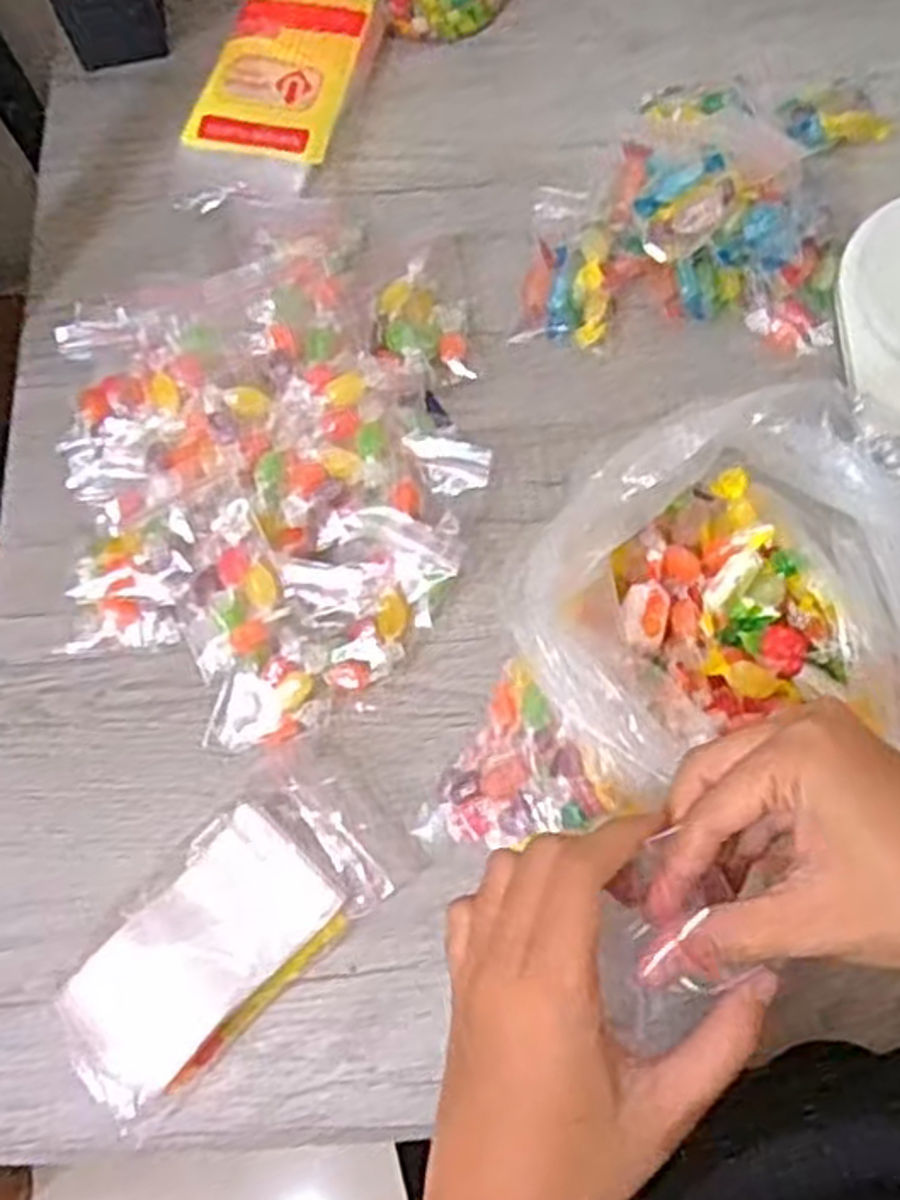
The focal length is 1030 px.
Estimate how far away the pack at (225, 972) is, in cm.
45.2
